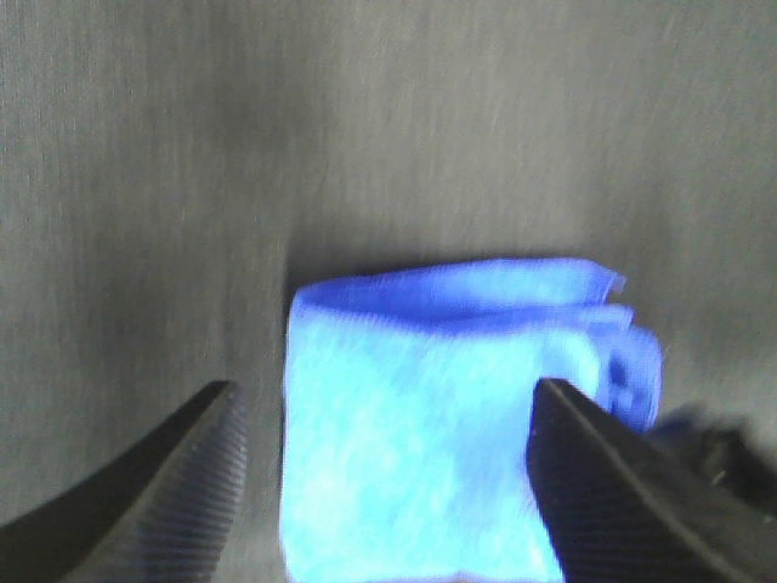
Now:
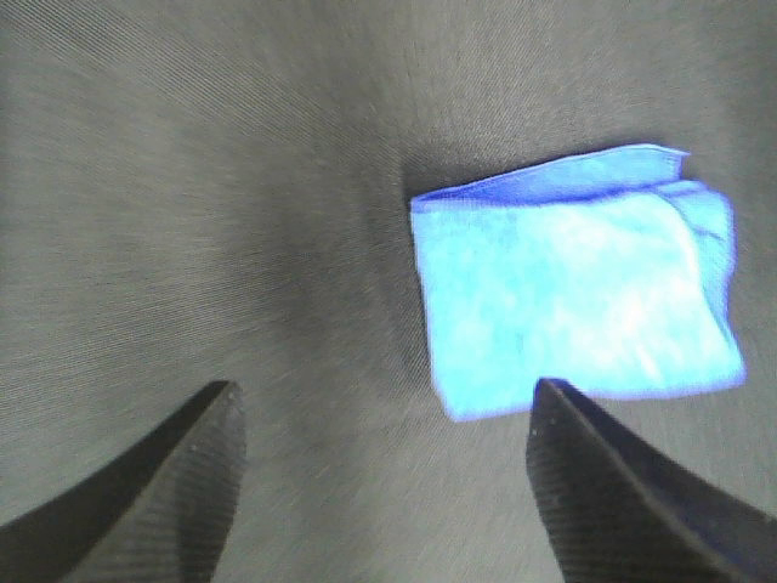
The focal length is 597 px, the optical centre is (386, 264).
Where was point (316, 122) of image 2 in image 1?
[188, 162]
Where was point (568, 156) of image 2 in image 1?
[494, 260]
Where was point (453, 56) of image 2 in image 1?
[382, 116]
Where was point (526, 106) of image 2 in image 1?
[457, 193]
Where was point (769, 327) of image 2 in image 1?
hidden
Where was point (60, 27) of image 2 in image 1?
out of view
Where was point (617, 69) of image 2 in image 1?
[562, 171]
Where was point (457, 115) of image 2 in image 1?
[374, 189]
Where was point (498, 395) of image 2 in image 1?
[368, 565]
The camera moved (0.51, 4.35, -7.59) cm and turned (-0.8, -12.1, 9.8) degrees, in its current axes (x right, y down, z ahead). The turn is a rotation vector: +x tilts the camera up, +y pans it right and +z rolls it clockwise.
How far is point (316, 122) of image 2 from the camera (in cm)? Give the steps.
Match in image 1: (188, 162)
Lens distortion: small
Corrected for the turn = (188, 162) rotated by (0.8, 12.1, -9.8) degrees = (306, 182)
Parallax in y = 182 − 122 = 60 px
Pixels from centre = 182 − 264 = -82 px
Depth = (focal length × move down − pixels from centre × move ahead) ÷ parallax = (597 × 4.35 − (-82) × (-7.59)) ÷ 60 = (2596.95 − 622.38) ÷ 60 = 1974.57 ÷ 60 = 32.9 cm
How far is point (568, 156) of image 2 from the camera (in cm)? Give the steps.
Match in image 1: (494, 260)
Lens distortion: small
Corrected for the turn = (494, 260) rotated by (0.8, 12.1, -9.8) degrees = (628, 220)
Parallax in y = 220 − 156 = 64 px
Pixels from centre = 220 − 264 = -44 px
Depth = (focal length × move down − pixels from centre × move ahead) ÷ parallax = (597 × 4.35 − (-44) × (-7.59)) ÷ 64 = (2596.95 − 333.96) ÷ 64 = 2262.99 ÷ 64 = 35.4 cm
